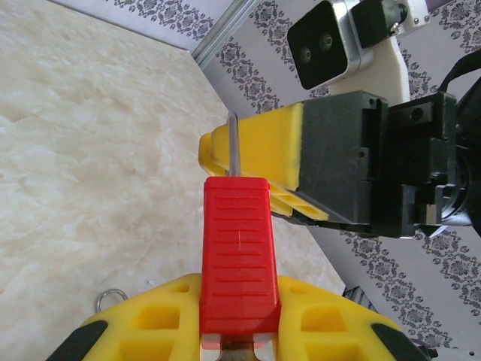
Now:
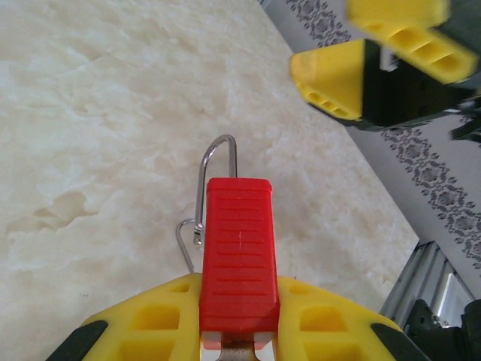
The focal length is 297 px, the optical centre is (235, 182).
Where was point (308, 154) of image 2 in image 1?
hidden
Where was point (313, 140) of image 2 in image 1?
hidden
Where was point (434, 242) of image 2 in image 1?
[359, 287]
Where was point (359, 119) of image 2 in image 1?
moved
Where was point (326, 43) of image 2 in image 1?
[258, 104]
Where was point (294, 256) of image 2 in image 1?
hidden
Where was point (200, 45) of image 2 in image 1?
[135, 105]
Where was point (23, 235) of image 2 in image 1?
out of view
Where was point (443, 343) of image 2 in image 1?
out of view
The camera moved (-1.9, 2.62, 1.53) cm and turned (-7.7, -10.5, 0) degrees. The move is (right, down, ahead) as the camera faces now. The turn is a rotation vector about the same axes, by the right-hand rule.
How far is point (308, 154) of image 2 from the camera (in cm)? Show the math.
In image 1: hidden, so can't triangulate
Estimated depth: about 51.1 cm
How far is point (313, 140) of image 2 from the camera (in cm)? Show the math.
In image 1: hidden, so can't triangulate
Estimated depth: about 54.5 cm
